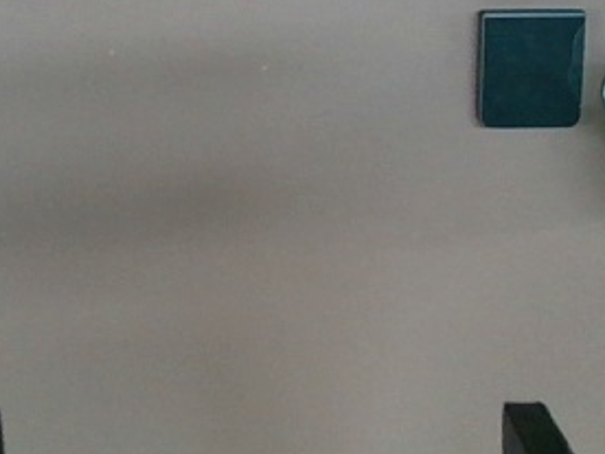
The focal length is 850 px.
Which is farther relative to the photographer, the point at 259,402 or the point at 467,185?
the point at 259,402

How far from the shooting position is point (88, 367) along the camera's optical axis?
68.9cm

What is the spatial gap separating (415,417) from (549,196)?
0.207 meters

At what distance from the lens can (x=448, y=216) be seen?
636 millimetres

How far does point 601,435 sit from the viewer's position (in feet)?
2.281

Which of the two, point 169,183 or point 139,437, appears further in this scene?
point 139,437

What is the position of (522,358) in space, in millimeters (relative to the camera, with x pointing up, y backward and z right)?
(-100, -674, 171)

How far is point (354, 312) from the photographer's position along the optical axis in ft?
2.183

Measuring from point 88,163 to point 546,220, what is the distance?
1.126 feet

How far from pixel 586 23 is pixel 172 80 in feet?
0.978

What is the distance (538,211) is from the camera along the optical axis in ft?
2.075

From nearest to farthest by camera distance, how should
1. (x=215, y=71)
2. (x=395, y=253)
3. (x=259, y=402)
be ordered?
(x=215, y=71), (x=395, y=253), (x=259, y=402)

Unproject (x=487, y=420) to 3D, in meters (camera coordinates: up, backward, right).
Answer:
(-0.150, -0.694, 0.147)

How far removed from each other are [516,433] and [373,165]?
48.0 centimetres

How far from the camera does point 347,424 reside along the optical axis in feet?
2.295

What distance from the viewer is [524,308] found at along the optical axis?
0.659 metres

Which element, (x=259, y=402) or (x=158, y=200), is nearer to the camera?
(x=158, y=200)

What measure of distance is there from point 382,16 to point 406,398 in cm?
30.0

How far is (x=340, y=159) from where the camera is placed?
623 millimetres

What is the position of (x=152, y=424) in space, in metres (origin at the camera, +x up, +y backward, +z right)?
(-0.155, -0.705, -0.120)

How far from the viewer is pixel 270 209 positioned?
25.13 inches

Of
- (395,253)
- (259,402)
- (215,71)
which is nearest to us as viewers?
(215,71)

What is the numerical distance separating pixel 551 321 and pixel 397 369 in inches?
4.87
